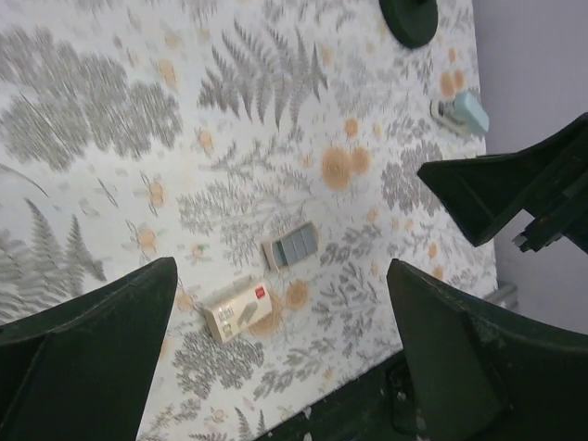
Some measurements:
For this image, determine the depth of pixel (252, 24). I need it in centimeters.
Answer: approximately 33.2 cm
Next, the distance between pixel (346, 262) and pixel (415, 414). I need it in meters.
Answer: approximately 0.213 m
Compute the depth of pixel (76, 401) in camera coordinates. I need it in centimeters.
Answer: approximately 7.8 cm
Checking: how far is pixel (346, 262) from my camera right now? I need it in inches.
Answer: approximately 15.9 in
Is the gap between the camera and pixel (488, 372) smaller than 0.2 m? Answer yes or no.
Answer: yes
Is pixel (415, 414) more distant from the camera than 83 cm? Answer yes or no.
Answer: no
